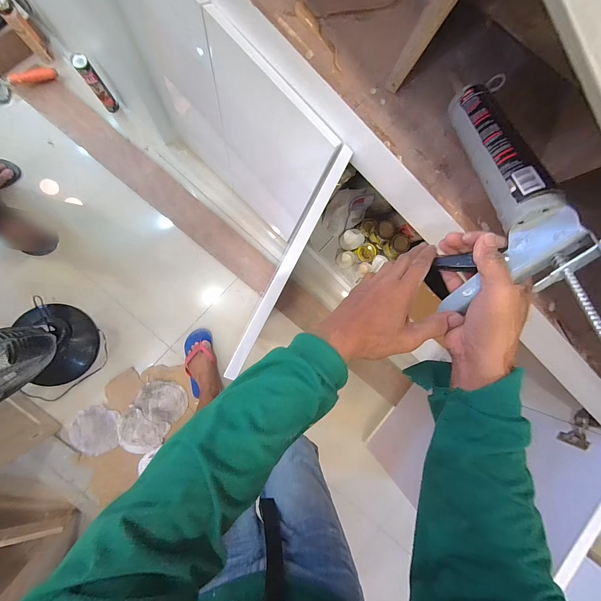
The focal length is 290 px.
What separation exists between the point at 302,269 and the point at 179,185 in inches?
22.77

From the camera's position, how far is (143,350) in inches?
44.33

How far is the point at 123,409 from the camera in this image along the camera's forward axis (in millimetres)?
1069

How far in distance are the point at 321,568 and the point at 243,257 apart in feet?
3.092

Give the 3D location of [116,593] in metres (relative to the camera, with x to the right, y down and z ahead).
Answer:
(-0.109, 0.173, 0.169)

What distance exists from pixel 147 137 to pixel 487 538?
4.625 ft

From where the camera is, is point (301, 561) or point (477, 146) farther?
point (301, 561)

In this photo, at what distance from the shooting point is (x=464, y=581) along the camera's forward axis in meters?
0.252

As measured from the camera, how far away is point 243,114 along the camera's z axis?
1069 mm

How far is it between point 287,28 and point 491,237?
397 millimetres

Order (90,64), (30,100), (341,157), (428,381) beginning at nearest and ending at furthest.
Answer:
(428,381)
(341,157)
(90,64)
(30,100)

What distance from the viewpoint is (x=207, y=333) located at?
113.3cm

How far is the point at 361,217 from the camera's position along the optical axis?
1.094 m

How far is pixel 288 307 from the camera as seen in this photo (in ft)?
3.855

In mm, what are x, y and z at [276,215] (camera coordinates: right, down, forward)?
(-101, -360, 1211)

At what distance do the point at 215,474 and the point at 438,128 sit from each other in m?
0.532

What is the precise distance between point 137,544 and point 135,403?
103.9cm

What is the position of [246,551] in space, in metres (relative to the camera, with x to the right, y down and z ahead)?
(-0.099, 0.457, 0.521)

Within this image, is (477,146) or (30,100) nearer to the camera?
(477,146)

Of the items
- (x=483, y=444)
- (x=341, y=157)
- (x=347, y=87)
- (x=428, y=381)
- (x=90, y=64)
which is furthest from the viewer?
(x=90, y=64)

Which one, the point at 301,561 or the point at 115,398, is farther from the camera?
the point at 115,398

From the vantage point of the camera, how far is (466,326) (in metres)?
0.291

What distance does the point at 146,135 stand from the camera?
1.099 m
